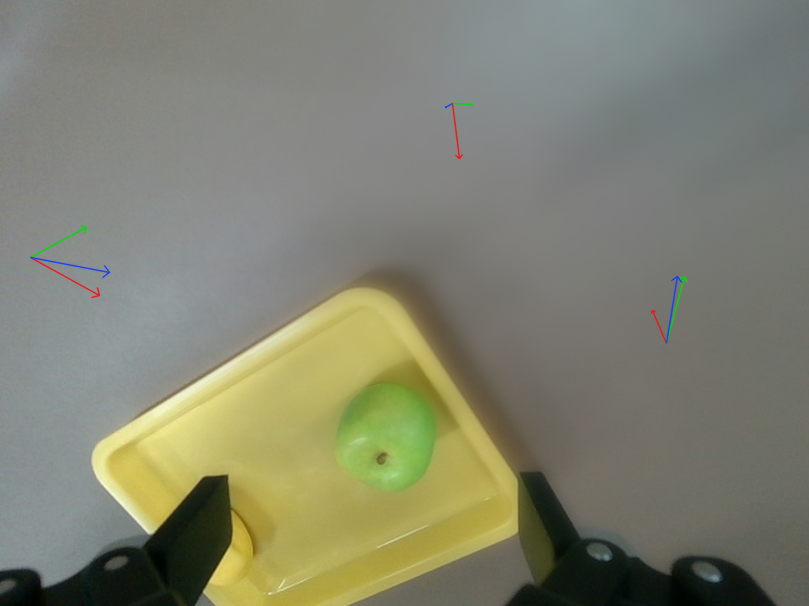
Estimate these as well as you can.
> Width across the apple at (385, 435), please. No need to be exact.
7cm
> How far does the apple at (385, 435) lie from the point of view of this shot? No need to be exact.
36cm
